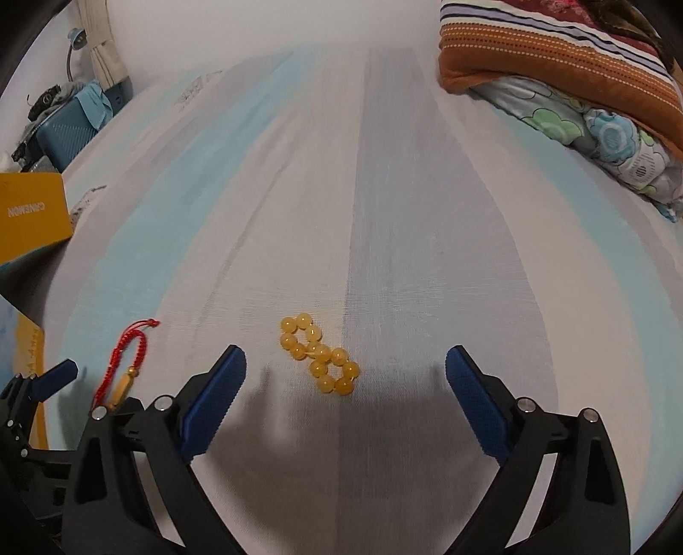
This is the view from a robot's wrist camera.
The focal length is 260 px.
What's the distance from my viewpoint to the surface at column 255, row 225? The camera is separated from the surface at column 255, row 225 by 218 millimetres.
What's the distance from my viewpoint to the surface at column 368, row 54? The camera is separated from the surface at column 368, row 54 by 570 millimetres.
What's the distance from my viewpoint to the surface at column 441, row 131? The camera is separated from the surface at column 441, row 131 by 334 millimetres.
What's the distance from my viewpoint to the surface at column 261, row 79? The camera is separated from the surface at column 261, row 79 by 517 millimetres.
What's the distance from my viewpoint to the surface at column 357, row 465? The camera is separated from the surface at column 357, row 465 by 116 millimetres.
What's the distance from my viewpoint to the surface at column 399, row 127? The camera is separated from the surface at column 399, row 127 by 336 millimetres.
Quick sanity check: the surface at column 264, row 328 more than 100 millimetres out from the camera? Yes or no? yes
